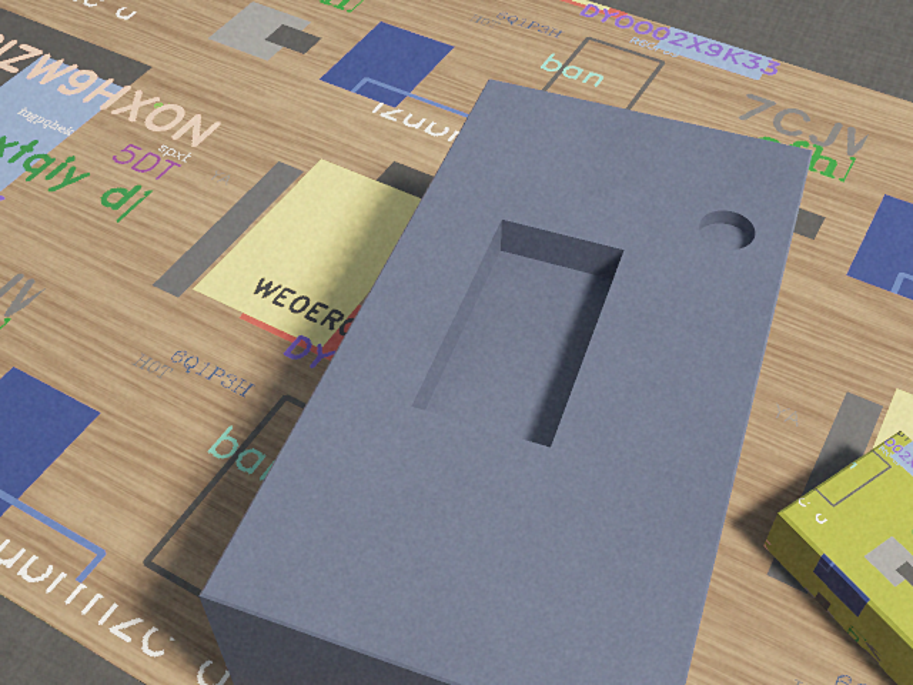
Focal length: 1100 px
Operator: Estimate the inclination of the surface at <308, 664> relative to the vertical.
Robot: 0 deg
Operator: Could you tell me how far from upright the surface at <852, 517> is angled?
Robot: 90 deg
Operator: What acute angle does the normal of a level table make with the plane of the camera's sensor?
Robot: 50 deg
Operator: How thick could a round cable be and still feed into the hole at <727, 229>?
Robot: 13 mm
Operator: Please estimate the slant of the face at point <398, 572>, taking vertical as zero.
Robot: 90 deg
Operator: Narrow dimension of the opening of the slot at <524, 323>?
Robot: 30 mm
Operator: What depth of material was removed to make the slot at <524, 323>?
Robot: 10 mm
